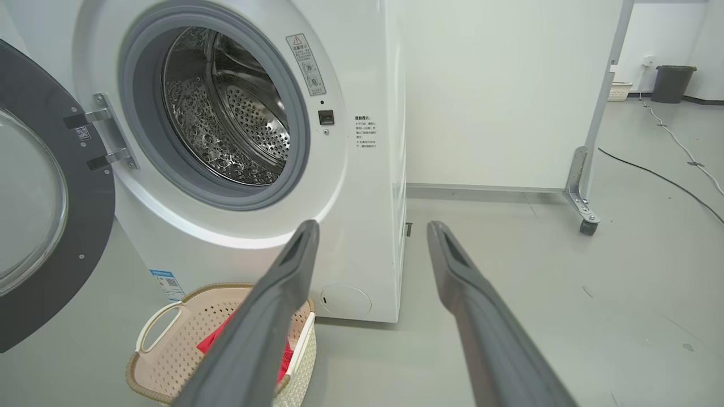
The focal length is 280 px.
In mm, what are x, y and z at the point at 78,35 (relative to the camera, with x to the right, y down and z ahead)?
(-411, -274, 376)

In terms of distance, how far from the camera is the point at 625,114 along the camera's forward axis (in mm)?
1901

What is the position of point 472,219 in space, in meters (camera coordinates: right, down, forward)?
(0.380, -0.014, 0.946)

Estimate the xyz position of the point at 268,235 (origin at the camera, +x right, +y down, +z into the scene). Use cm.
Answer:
(-17.3, 2.2, 52.0)

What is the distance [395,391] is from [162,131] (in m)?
0.631

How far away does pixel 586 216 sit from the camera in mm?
806

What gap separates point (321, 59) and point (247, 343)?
0.375 metres

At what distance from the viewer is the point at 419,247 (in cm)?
83.6

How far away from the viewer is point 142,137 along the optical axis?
461 millimetres

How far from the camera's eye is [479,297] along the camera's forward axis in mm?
75

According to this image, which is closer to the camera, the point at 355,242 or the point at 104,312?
the point at 355,242

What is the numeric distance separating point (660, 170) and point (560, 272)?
943mm

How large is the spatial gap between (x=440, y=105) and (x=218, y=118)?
0.653 metres

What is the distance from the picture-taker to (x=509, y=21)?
697 millimetres

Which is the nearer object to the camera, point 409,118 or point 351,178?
point 351,178

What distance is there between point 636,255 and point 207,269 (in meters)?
1.086

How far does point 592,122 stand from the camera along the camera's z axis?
78.1cm

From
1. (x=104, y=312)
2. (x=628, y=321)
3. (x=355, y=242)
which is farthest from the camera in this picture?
(x=104, y=312)

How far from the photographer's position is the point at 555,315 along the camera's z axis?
598 mm

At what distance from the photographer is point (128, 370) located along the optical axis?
39.5 cm

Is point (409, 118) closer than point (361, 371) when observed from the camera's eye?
No

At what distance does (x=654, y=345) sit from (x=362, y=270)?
0.599 metres

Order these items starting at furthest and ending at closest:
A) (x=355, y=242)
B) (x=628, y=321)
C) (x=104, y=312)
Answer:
(x=104, y=312)
(x=628, y=321)
(x=355, y=242)
